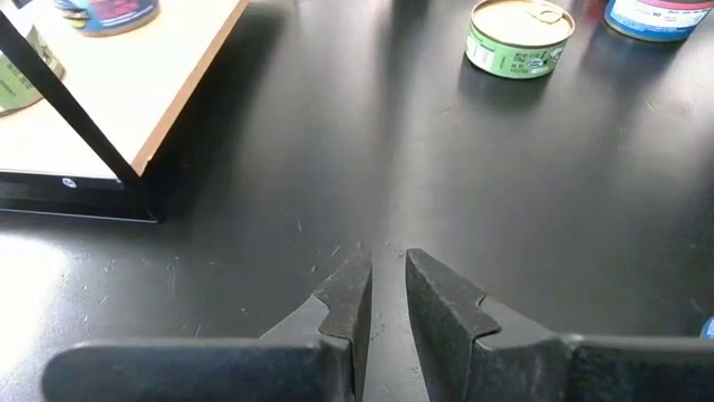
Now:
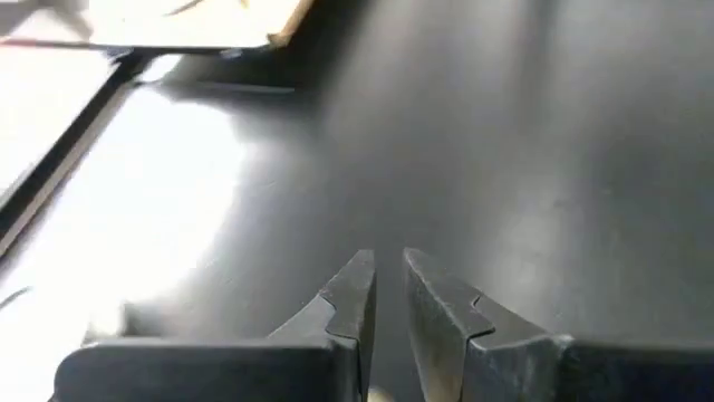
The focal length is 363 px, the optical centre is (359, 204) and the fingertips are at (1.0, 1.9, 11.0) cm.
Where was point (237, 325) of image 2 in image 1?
out of view
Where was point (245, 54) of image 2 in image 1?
[83, 186]
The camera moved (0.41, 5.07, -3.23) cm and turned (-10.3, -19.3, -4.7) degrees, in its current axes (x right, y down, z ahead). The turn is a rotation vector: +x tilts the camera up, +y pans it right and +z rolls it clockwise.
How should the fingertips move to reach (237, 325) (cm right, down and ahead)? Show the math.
Same point in image 1: out of view, so can't triangulate
Estimated depth ≈ 20.7 cm
Right of the camera = (x − centre x) × depth / focal length = (237 − 359) × 20.7 / 363 = -7.0 cm
Down from the camera = (y − centre y) × depth / focal length = (325 − 204) × 20.7 / 363 = 6.9 cm
From the fingertips = (right, down, depth) − fingertips = (-7.0, 6.9, 20.7) − (1.0, 1.9, 11.0) = (-8.0, 5.0, 9.7) cm
Is that point where the fingertips would close? no
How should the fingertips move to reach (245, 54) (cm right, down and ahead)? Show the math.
Same point in image 1: (83, 186)
Lens distortion: small
Corrected for the turn = (83, 186) rotated by (10.3, 19.3, 4.7) degrees = (241, 112)
Parallax in y = 112 − 54 = 58 px
Pixels from centre = 112 − 204 = -92 px
Depth = (focal length × move down − pixels from centre × move ahead) / parallax = (363 × 5.07 − (-92) × (-3.23)) / 58 = (1840.41 − 297.16) / 58 = 1543.25 / 58 = 26.6 cm
Right of the camera = (x − centre x) × depth / focal length = (245 − 359) × 26.6 / 363 = -8.4 cm
Down from the camera = (y − centre y) × depth / focal length = (54 − 204) × 26.6 / 363 = -11.0 cm
From the fingertips = (right, down, depth) − fingertips = (-8.4, -11.0, 26.6) − (1.0, 1.9, 11.0) = (-9.4, -12.9, 15.6) cm
Is that point where the fingertips would close? no
